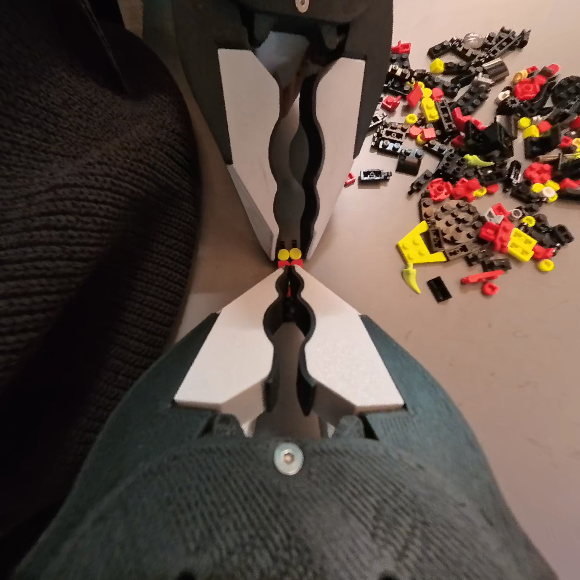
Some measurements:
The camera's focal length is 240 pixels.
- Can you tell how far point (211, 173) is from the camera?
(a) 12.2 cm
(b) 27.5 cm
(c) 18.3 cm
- (c) 18.3 cm
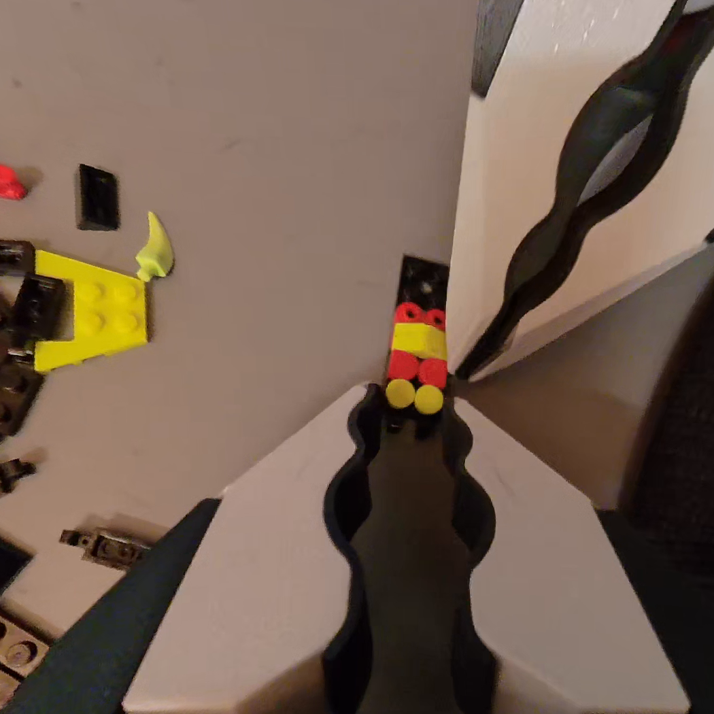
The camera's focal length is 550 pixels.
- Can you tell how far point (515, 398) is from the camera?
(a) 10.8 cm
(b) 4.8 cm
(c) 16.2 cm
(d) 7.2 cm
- (c) 16.2 cm
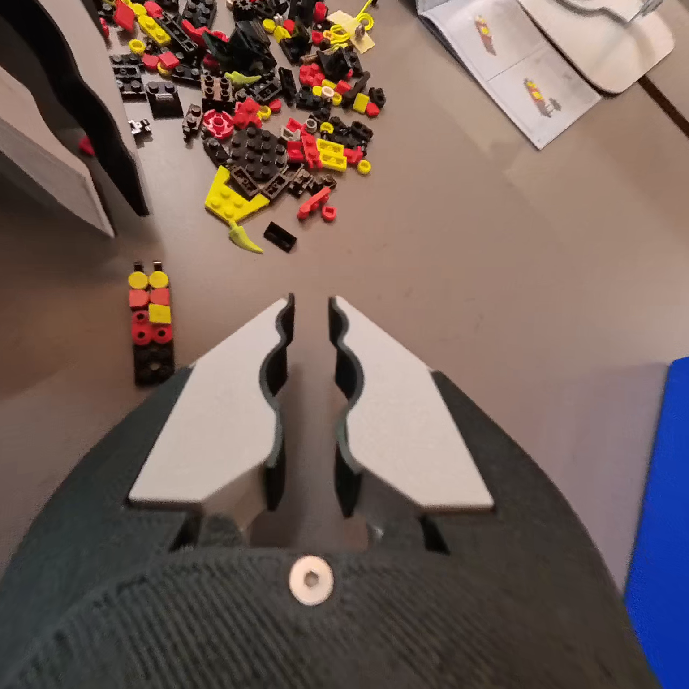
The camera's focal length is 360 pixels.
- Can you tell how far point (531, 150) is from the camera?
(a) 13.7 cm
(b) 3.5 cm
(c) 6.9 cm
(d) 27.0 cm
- (d) 27.0 cm
